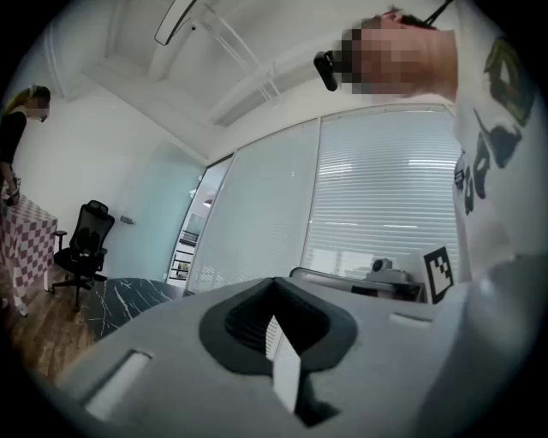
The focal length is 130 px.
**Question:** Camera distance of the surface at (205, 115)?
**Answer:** 2066 mm

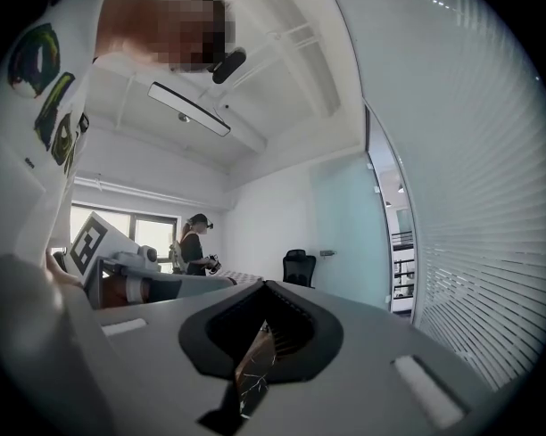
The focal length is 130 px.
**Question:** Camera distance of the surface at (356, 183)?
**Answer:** 1667 mm

